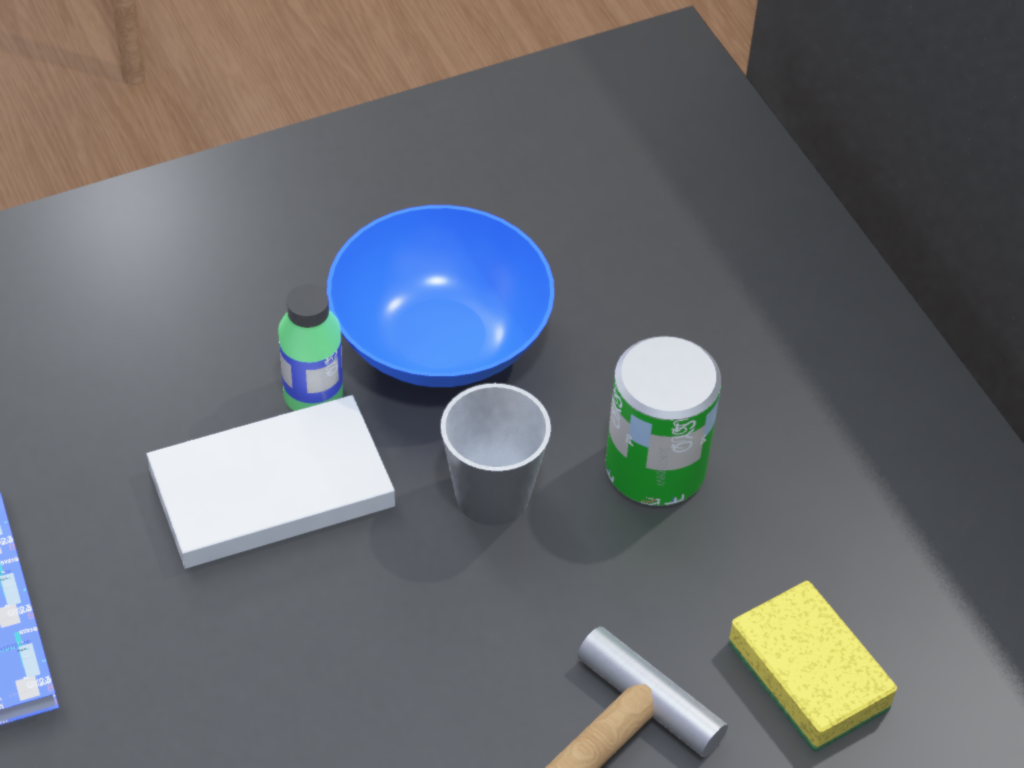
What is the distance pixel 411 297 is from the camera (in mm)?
1690

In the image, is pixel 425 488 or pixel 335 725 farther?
pixel 425 488

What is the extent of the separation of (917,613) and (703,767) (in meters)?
0.200

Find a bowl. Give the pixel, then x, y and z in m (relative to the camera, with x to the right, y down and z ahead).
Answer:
(440, 294), at (-0.055, -0.069, 1.693)

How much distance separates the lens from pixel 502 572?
1539 mm

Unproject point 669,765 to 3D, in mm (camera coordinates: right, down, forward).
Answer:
(104, 253, 1448)

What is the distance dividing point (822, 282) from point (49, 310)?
1.973ft

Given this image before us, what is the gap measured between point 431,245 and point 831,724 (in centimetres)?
49.9

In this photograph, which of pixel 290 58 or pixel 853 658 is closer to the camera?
pixel 853 658

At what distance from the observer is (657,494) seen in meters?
1.564

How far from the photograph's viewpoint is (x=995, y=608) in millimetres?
1534

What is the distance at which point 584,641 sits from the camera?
58.17 inches

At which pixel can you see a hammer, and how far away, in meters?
[636, 706], 1.446 meters

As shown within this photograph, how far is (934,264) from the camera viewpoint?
5.987ft

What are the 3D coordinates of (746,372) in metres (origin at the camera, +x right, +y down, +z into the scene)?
(0.178, -0.009, 1.660)

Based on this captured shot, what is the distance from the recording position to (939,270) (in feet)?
5.972

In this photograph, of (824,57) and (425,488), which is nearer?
(425,488)

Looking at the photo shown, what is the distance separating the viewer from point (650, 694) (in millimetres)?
1453

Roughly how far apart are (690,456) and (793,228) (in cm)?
29.8
